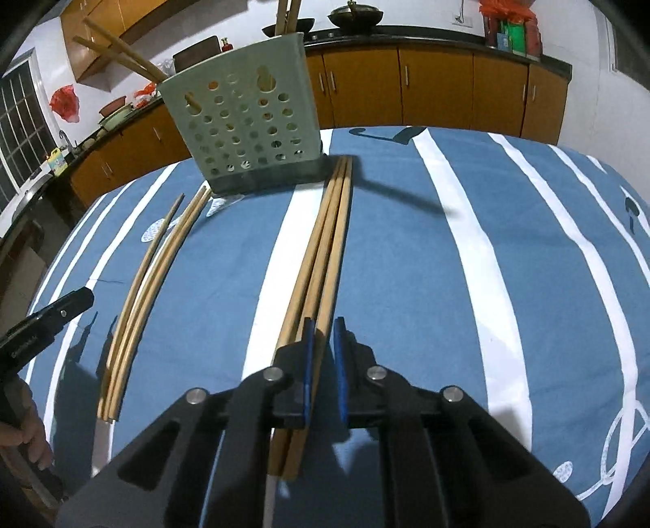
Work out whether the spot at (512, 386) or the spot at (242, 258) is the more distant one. the spot at (242, 258)
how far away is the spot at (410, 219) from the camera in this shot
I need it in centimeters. around 18.1 centimeters
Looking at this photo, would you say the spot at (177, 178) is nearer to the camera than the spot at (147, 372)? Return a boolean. false
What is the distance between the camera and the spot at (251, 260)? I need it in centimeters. around 18.0 centimeters
